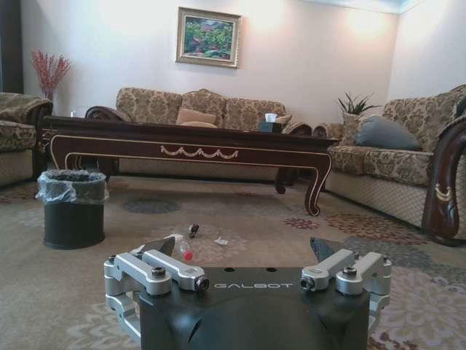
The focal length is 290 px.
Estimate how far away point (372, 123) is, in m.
2.312
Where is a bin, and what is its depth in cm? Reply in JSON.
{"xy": [73, 196], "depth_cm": 104.9}
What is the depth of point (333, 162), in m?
2.452
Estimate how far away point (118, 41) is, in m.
3.502
